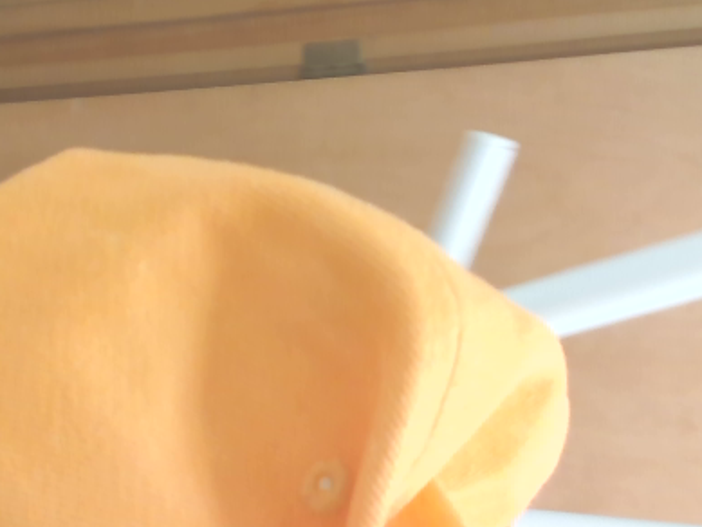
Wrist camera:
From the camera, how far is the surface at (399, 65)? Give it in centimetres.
159.1 centimetres
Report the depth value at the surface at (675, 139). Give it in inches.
58.6 inches
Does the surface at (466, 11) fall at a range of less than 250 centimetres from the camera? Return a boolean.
True
